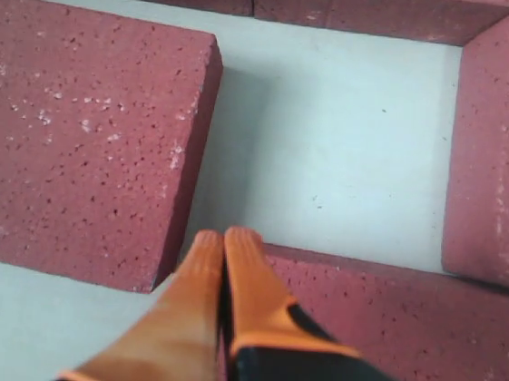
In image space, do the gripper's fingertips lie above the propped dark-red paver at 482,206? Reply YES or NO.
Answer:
NO
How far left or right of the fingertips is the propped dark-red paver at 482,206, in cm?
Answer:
right by 10.9 centimetres
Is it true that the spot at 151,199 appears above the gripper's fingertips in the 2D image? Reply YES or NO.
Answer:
YES
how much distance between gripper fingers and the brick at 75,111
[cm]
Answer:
11.3 centimetres
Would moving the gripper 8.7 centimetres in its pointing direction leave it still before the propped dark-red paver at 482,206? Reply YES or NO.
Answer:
NO
